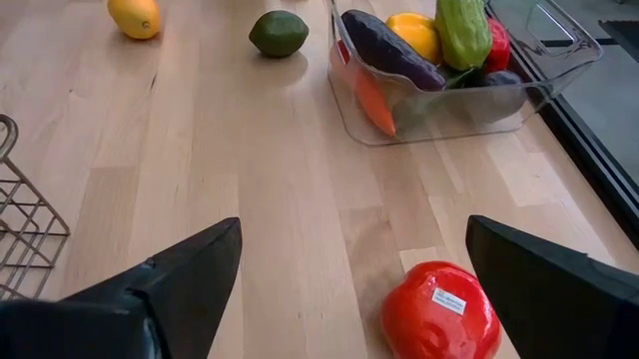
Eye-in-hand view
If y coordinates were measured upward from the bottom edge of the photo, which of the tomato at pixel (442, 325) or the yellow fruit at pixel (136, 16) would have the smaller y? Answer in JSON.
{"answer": "the tomato"}
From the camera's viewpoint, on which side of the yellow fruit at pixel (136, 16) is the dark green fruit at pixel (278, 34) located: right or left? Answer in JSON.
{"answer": "right"}
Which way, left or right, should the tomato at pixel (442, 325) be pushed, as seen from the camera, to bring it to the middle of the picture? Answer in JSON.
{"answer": "left"}
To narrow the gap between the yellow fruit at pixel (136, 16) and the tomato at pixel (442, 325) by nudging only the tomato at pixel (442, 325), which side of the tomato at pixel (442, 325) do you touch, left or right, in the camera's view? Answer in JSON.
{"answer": "right"}
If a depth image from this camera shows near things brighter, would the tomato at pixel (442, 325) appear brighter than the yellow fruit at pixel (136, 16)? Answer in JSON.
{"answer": "yes"}
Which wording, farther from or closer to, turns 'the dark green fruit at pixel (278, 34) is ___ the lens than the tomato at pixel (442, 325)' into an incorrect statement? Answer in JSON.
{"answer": "closer to"}
